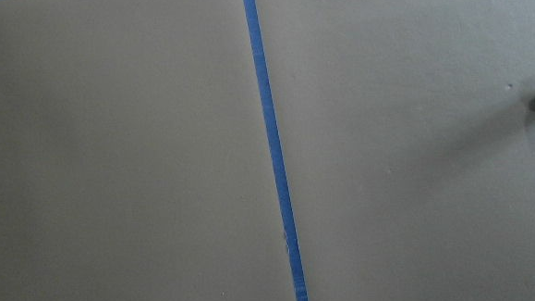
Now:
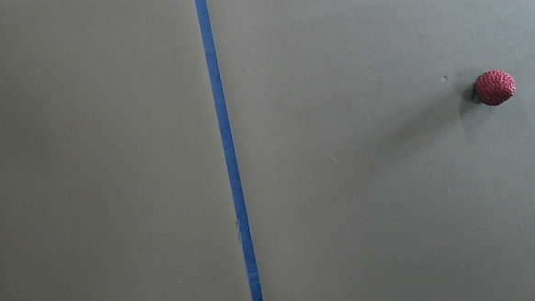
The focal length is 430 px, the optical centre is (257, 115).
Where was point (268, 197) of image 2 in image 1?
[317, 209]
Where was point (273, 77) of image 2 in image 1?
[324, 83]
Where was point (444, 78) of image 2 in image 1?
[509, 86]
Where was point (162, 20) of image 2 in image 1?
[209, 22]
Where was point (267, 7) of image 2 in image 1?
[319, 9]
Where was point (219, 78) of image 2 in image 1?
[268, 83]
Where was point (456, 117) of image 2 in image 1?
[521, 128]
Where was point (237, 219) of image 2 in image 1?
[284, 231]
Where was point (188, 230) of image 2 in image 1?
[233, 240]
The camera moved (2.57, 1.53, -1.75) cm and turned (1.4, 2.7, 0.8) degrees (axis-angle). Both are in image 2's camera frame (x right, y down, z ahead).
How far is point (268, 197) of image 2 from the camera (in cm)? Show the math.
Same point in image 1: (317, 209)
Lens distortion: small
With the camera's turn undone = (317, 209) rotated by (-1.4, -2.7, -0.8) degrees = (298, 219)
Shift in x = 298 - 268 = 30 px
Pixels from centre = 298 - 257 = 41 px
Depth = (focal length * move right - pixels from centre * move ahead) / shift = (430 * 2.57 - 41 * (-1.75)) / 30 = (1105.1 - (-71.75)) / 30 = 1176.85 / 30 = 39.2 cm
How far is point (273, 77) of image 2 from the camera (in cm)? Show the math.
Same point in image 1: (324, 83)
Lens distortion: small
With the camera's turn undone = (324, 83) rotated by (-1.4, -2.7, -0.8) degrees = (303, 93)
Shift in x = 303 - 273 = 30 px
Pixels from centre = 303 - 257 = 46 px
Depth = (focal length * move right - pixels from centre * move ahead) / shift = (430 * 2.57 - 46 * (-1.75)) / 30 = (1105.1 - (-80.5)) / 30 = 1185.6 / 30 = 39.5 cm
